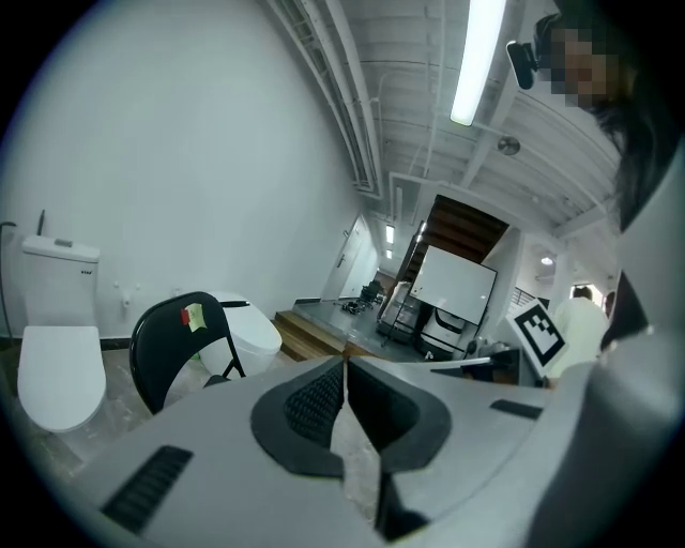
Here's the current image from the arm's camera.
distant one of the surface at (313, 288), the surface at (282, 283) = The surface at (313, 288).
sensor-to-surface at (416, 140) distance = 1.63 m.
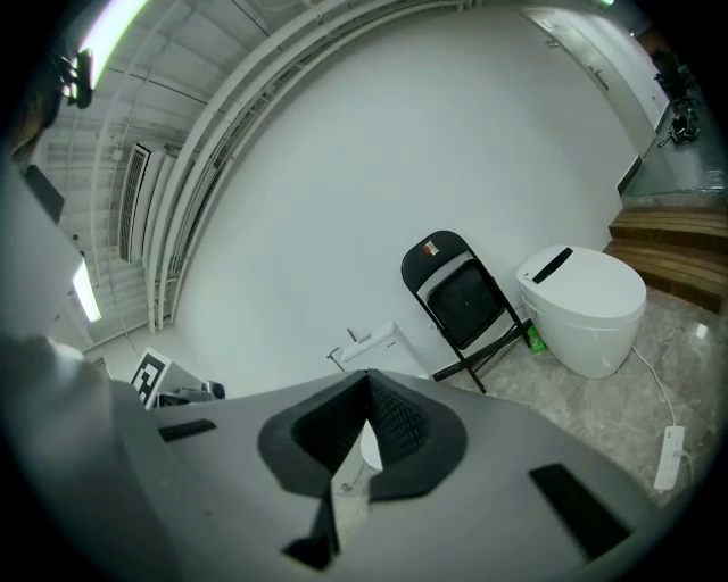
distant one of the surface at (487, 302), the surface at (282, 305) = The surface at (282, 305).
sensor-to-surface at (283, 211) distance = 1.20 m.
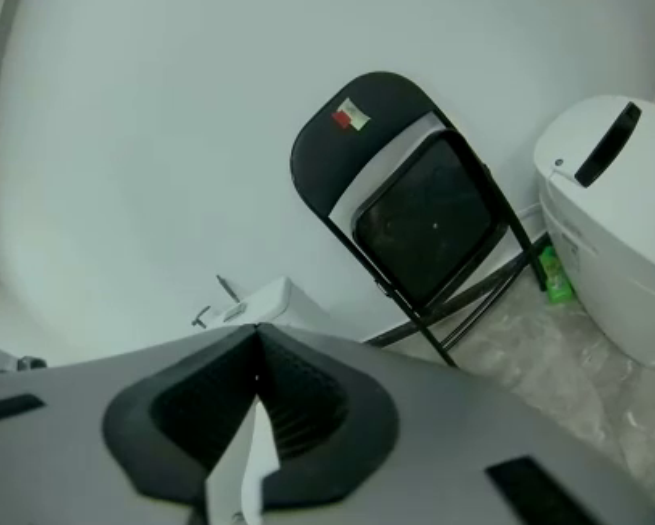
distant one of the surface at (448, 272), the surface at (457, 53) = The surface at (448, 272).
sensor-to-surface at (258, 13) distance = 0.45 m.
